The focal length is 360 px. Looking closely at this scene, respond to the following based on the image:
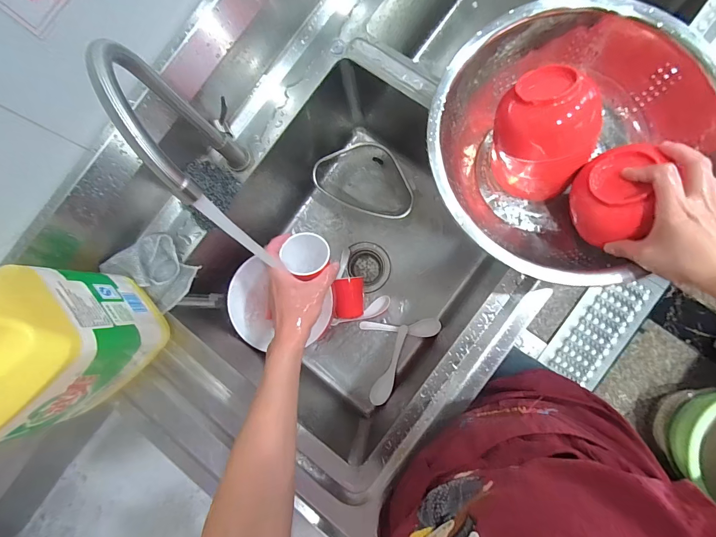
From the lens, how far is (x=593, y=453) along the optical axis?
330mm

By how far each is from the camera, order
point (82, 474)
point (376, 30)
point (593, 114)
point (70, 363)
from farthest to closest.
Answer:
point (82, 474) → point (376, 30) → point (593, 114) → point (70, 363)

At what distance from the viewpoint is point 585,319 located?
1.235 meters

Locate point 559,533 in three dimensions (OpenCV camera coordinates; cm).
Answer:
(10.5, 13.8, 18.8)

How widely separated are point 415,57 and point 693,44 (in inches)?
20.92

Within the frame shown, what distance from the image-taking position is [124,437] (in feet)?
2.275

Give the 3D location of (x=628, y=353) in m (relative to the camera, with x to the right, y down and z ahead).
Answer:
(0.915, 0.288, 1.219)

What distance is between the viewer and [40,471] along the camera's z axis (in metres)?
0.676

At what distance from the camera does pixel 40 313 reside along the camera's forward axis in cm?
36.1

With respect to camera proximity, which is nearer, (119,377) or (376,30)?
(119,377)

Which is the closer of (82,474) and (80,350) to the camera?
(80,350)

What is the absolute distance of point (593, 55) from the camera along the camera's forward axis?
474 mm

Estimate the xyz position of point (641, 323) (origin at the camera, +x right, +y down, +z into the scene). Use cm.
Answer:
(95.9, 18.7, 121.9)

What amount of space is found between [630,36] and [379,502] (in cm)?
68.1

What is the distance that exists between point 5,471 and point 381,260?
0.764 m

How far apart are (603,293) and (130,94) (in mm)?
1417

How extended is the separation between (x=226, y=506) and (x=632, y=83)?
0.678 meters

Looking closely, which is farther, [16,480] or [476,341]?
[16,480]

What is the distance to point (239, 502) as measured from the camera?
12.72 inches

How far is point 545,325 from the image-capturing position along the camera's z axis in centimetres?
124.5

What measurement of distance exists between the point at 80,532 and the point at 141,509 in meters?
0.141

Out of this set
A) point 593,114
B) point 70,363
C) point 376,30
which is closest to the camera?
point 70,363

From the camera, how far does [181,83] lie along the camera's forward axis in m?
0.487
